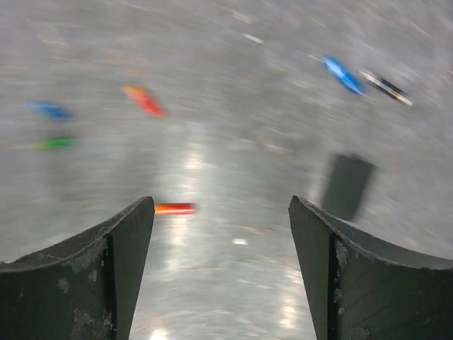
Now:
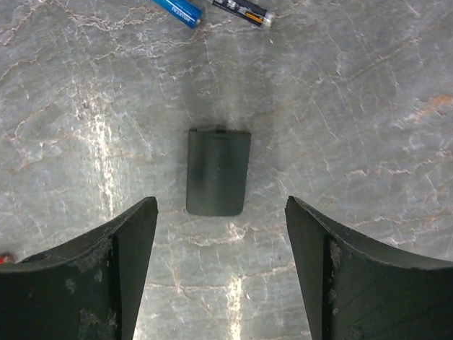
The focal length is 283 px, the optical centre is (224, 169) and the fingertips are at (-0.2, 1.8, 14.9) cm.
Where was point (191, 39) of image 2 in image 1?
[351, 101]
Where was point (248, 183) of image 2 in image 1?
[363, 200]
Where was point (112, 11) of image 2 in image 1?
[307, 77]
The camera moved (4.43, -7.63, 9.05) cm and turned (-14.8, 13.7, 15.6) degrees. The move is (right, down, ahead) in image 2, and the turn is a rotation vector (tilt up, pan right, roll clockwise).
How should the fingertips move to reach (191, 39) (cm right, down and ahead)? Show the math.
In image 1: (351, 101)
Lens distortion: small
Without the rotation = (351, 101) rotated by (14.8, -13.7, -15.6) degrees = (253, 0)
Shift in x = 253 - 191 = 62 px
Pixels from centre = 253 - 224 = 29 px
Depth = (focal length * move right - pixels from centre * move ahead) / shift = (283 * 4.43 - 29 * 9.05) / 62 = (1253.69 - 262.45) / 62 = 991.24 / 62 = 16.0 cm
Right of the camera = (x - centre x) * depth / focal length = (191 - 224) * 16.0 / 283 = -1.9 cm
Down from the camera = (y - centre y) * depth / focal length = (39 - 169) * 16.0 / 283 = -7.3 cm
From the fingertips = (right, down, depth) - fingertips = (-1.9, -7.3, 16.0) - (-0.2, 1.8, 14.9) = (-1.7, -9.1, 1.1) cm
Between the fingers? no
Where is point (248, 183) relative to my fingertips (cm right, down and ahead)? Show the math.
In image 1: (363, 200)
Lens distortion: small
Without the rotation = (363, 200) rotated by (14.8, -13.7, -15.6) degrees = (282, 100)
Shift in y = 100 - 183 = -83 px
Pixels from centre = 100 - 169 = -69 px
Depth = (focal length * move down - pixels from centre * move ahead) / shift = (283 * (-7.63) - (-69) * 9.05) / (-83) = (-2159.29 - (-624.45)) / (-83) = -1534.84 / (-83) = 18.5 cm
Right of the camera = (x - centre x) * depth / focal length = (248 - 224) * 18.5 / 283 = 1.6 cm
Down from the camera = (y - centre y) * depth / focal length = (183 - 169) * 18.5 / 283 = 0.9 cm
From the fingertips = (right, down, depth) - fingertips = (1.6, 0.9, 18.5) - (-0.2, 1.8, 14.9) = (1.8, -0.9, 3.6) cm
Between the fingers? no
